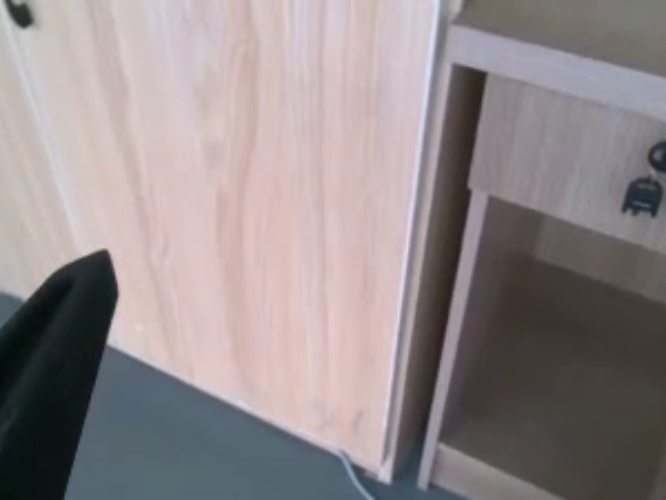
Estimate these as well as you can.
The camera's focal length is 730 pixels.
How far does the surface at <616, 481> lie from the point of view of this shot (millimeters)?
887
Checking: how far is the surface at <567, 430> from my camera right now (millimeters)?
934
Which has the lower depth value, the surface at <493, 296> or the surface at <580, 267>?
surface at <493, 296>
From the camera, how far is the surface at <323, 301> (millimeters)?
764
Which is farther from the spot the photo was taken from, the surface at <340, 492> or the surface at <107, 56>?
surface at <340, 492>
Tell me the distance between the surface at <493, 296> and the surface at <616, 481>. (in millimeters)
284
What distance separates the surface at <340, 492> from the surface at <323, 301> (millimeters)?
369
